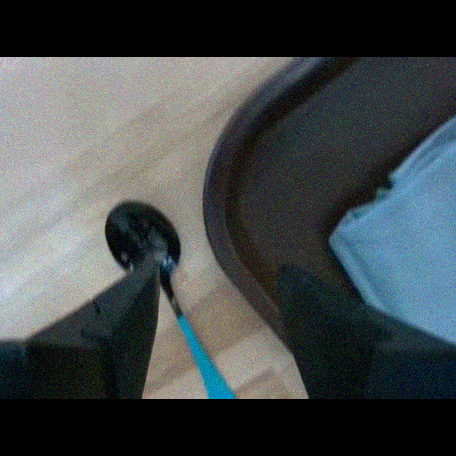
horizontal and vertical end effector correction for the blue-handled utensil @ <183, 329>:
left: 2 centimeters and down: 7 centimeters
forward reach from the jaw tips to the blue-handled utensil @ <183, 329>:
6 centimeters
